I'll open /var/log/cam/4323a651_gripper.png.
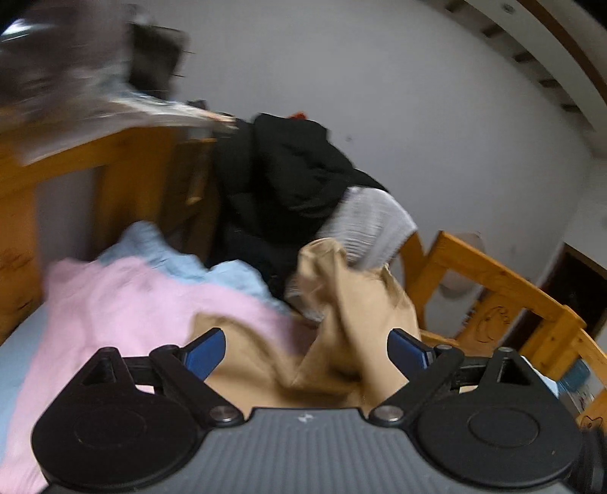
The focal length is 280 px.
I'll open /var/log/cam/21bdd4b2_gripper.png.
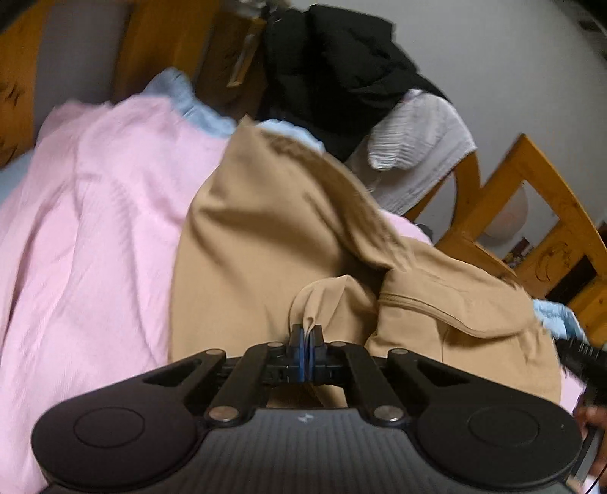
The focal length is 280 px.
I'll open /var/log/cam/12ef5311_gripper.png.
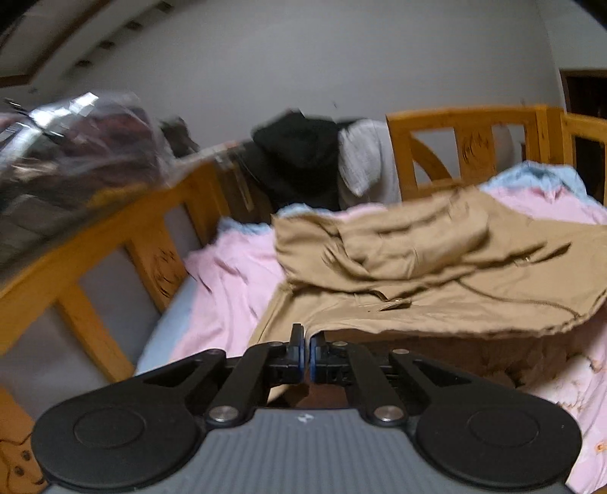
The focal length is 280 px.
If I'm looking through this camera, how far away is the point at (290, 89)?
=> Its depth is about 1.963 m.
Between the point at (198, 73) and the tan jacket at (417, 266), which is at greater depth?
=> The point at (198, 73) is the farther one.
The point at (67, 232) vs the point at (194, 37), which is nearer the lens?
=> The point at (67, 232) is closer.
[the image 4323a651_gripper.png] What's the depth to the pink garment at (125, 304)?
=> Estimated at 0.284 m.
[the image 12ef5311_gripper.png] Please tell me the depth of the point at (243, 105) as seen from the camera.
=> It's roughly 2.032 m from the lens.
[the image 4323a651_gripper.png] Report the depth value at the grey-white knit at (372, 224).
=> It's about 0.853 m away.
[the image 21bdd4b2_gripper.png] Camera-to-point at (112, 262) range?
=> Estimated at 0.126 m.
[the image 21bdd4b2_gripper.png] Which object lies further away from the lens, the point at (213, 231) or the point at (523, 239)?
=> The point at (523, 239) is further away.
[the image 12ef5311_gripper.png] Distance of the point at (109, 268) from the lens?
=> 0.389 m from the camera.
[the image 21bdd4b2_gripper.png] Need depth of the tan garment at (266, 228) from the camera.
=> Roughly 0.175 m from the viewpoint.
